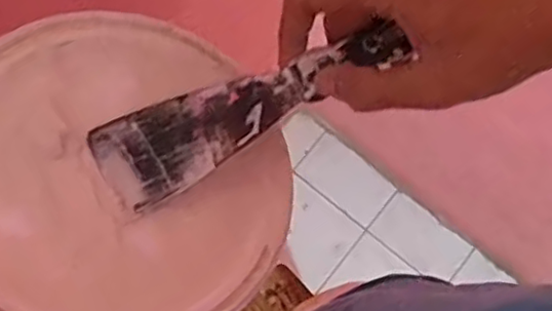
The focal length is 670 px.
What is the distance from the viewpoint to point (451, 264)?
7.480 ft

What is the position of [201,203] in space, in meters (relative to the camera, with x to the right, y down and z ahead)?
(-0.037, 0.024, 0.328)

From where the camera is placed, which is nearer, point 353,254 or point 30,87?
point 30,87

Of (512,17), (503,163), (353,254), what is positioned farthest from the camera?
(353,254)

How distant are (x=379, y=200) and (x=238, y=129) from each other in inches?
78.52

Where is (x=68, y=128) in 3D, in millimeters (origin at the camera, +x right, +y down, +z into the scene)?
(-104, -13, 325)

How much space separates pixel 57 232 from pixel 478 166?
69.96 inches

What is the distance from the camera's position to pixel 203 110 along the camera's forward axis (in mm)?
330

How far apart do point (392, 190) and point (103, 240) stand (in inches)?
79.63

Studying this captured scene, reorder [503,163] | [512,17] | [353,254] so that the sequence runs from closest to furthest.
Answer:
1. [512,17]
2. [503,163]
3. [353,254]

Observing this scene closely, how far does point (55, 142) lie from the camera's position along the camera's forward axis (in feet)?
1.057

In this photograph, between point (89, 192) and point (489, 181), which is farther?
point (489, 181)

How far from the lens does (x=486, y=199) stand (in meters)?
2.029

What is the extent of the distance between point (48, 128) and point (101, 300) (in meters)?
0.089

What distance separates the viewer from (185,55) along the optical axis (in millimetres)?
365

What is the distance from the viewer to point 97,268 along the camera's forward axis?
0.308 metres

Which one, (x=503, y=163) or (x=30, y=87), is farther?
(x=503, y=163)

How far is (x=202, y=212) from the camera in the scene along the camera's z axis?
32.7cm

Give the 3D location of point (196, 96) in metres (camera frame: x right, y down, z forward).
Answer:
(-0.040, -0.029, 0.332)

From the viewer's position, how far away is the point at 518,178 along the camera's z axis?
1.850 meters

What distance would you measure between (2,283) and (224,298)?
10.1 centimetres

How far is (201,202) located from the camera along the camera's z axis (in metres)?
0.328

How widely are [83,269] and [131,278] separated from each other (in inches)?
0.90
